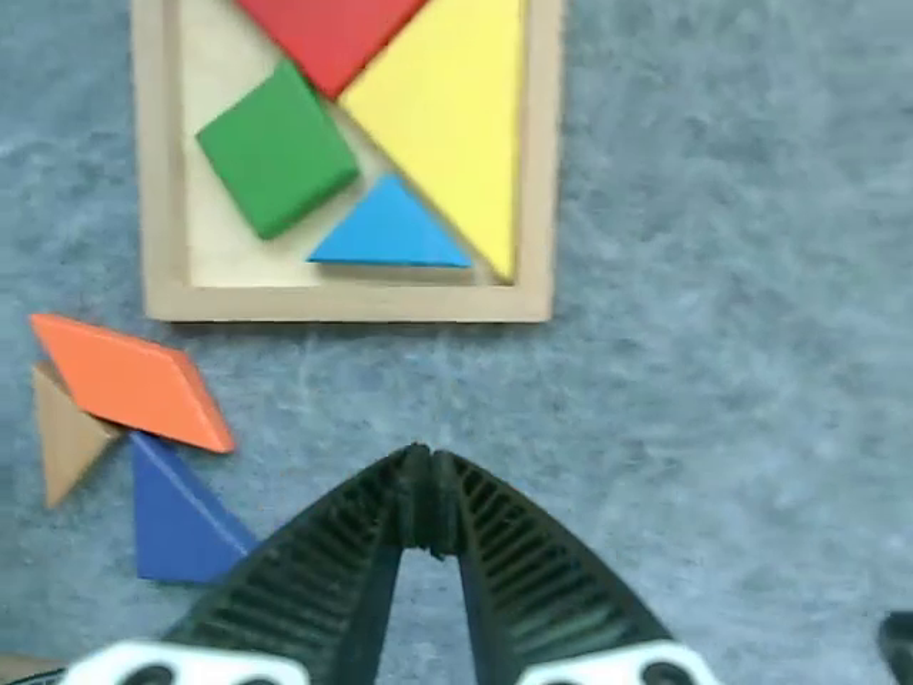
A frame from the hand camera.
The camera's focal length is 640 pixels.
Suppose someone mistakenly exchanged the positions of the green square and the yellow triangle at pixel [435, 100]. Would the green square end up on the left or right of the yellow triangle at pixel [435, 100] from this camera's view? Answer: right
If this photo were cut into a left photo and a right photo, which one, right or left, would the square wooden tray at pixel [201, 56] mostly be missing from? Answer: right
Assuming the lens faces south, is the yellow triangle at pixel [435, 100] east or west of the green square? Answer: west
